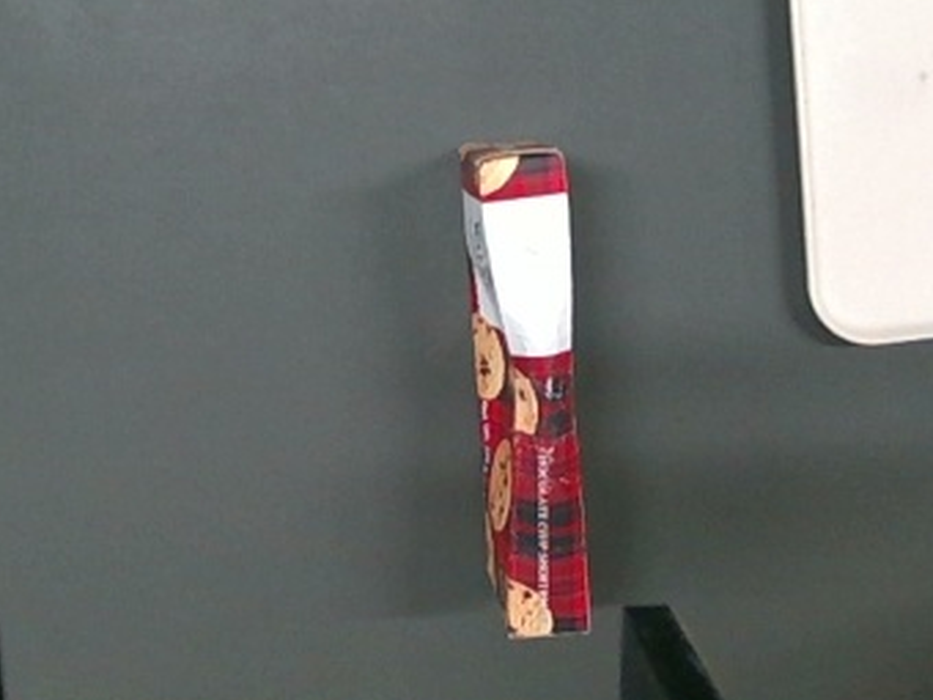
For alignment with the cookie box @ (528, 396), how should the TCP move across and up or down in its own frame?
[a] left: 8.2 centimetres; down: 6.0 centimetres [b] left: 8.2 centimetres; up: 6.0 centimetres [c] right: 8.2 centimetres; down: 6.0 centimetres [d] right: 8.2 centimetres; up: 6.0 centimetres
[c]
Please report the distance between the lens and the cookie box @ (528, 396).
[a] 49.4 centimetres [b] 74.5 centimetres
[a]
